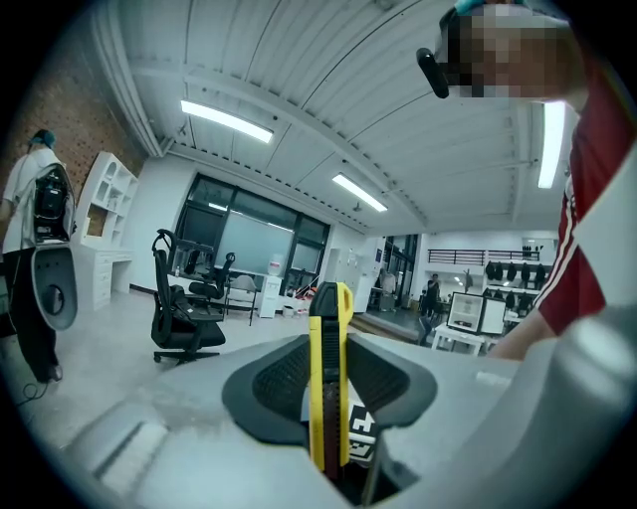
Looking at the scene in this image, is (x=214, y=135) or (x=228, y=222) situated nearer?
(x=214, y=135)

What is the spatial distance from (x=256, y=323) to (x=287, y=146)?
9.639 ft

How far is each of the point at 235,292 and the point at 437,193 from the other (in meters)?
4.079

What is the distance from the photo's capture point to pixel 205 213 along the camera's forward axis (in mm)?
2594

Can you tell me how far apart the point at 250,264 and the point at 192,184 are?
85.82 inches

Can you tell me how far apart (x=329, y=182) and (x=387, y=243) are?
10.277 feet

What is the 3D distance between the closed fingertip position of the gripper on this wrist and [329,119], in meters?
2.108

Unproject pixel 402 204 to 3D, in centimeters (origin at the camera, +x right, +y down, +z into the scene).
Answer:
(145.3, -99.6, 245.4)

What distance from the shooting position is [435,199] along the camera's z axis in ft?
7.416

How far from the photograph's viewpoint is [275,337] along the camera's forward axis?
2.072 meters

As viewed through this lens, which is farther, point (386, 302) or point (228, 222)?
point (386, 302)

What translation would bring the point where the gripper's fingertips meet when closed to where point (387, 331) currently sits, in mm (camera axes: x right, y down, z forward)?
(1461, 1588, 2936)

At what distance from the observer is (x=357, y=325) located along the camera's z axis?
3.385m

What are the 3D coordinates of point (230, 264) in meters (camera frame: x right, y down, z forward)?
(-1.606, 0.105, 2.384)

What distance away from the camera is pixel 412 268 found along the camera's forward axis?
5.125m

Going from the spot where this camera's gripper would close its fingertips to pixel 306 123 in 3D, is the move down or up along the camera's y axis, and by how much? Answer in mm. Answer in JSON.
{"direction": "up", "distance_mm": 1551}

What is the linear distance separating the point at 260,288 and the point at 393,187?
3423 mm

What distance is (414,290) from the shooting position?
506.7 cm

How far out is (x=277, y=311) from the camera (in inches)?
126.81

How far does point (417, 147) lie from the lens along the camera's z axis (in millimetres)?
1413

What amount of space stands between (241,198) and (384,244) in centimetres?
440.1

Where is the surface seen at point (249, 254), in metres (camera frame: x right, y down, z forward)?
(-1.635, -0.089, 3.165)

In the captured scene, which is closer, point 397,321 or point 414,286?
point 397,321

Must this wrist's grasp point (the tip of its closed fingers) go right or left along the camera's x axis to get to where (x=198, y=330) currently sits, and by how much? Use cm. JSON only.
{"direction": "left", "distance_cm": 83.5}

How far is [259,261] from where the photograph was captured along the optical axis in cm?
328.7

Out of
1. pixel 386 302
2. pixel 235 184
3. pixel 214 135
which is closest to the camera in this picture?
pixel 214 135

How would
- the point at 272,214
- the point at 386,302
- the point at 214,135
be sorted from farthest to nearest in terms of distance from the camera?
the point at 386,302 → the point at 272,214 → the point at 214,135
